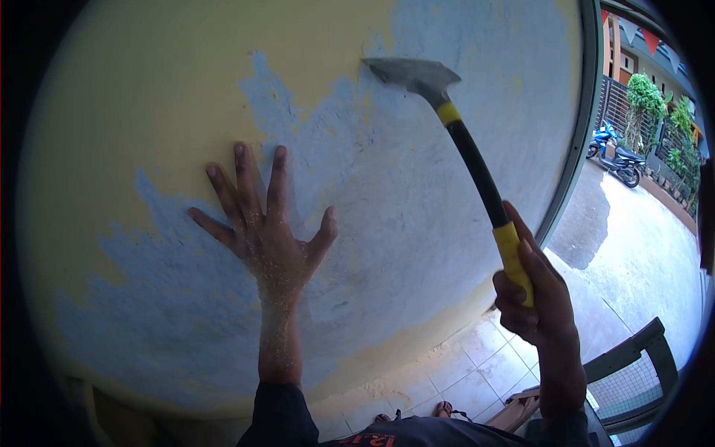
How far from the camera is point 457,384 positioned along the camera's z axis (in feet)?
3.63

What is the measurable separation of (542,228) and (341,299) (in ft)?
3.29

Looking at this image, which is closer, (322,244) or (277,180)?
(277,180)

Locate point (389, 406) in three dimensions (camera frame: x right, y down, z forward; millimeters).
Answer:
(150, 1200, 1080)

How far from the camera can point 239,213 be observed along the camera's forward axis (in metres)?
0.20

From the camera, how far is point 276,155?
8.04 inches

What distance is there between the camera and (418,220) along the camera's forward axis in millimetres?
373

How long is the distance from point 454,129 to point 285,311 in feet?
0.91

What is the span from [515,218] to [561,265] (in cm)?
235.1

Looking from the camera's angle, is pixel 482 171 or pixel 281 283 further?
pixel 281 283

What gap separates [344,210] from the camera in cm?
29.0

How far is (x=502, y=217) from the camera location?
18.6 centimetres

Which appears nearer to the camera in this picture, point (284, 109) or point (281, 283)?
point (284, 109)

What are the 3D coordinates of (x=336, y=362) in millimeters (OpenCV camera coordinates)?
(-98, 488, 656)

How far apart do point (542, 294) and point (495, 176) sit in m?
0.32

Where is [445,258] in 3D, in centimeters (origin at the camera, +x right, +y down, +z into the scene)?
(18.3, 9.3, 50.3)

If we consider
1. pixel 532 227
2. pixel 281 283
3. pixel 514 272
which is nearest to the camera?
pixel 514 272

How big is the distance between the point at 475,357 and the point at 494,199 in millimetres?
1540

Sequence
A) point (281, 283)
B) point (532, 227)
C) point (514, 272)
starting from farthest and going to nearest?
point (532, 227), point (281, 283), point (514, 272)

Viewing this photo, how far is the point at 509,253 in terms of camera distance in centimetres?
18.1

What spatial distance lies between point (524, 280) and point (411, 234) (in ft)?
0.74

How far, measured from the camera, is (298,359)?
12.51 inches

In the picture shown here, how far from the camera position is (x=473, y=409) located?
0.95m
